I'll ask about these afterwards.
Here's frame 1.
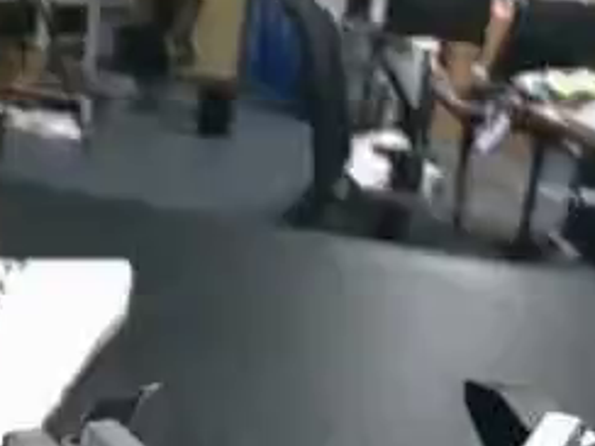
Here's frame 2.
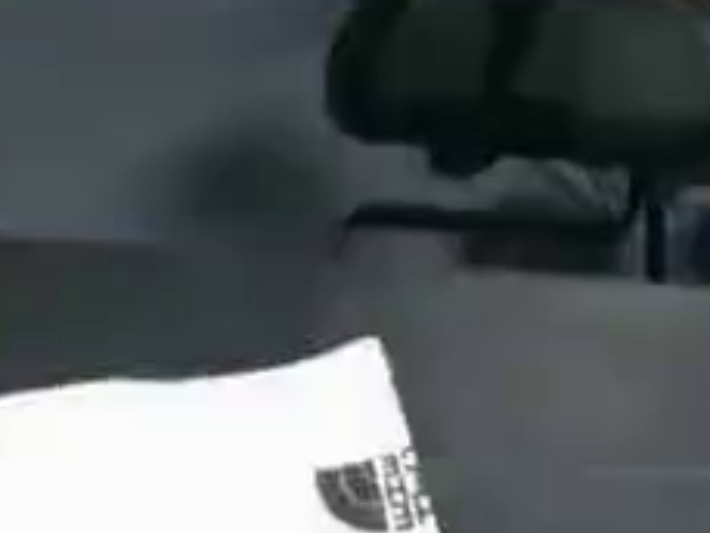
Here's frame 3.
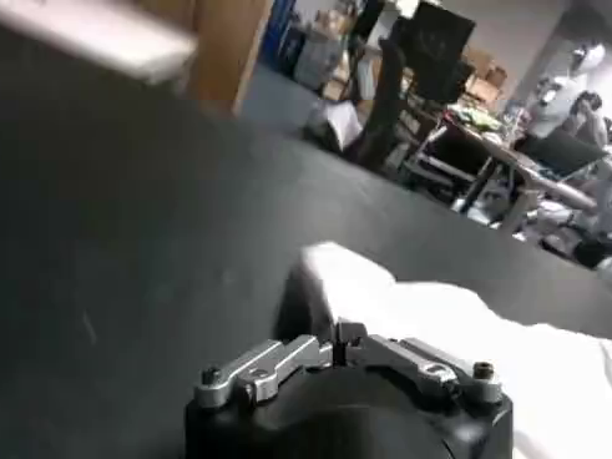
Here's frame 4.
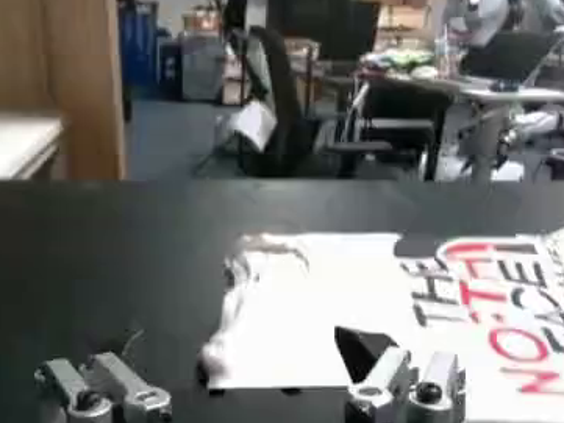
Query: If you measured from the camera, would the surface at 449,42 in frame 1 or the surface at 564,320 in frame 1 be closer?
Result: The surface at 564,320 in frame 1.
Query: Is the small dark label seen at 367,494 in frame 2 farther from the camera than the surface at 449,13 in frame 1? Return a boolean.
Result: False
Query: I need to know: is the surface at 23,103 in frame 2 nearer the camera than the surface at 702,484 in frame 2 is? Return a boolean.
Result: False
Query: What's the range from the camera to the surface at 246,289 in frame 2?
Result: Approx. 13.3 inches.
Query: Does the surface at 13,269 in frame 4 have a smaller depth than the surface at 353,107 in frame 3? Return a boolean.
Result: True
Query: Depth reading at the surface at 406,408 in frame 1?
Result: Approx. 16.3 inches.
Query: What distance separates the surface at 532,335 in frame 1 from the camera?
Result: Approx. 21.4 inches.
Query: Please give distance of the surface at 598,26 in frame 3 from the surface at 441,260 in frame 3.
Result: Approx. 289.2 inches.
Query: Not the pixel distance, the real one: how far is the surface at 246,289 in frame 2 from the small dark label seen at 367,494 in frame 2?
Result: Approx. 4.1 inches.
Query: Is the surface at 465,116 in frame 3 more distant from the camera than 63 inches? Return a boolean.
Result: True
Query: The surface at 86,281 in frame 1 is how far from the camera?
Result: Approx. 17.1 inches.
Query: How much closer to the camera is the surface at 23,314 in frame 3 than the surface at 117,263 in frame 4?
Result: 10.6 inches.
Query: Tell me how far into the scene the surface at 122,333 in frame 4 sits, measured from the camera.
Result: Approx. 14.2 inches.
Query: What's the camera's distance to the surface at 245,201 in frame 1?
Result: Approx. 156.3 inches.
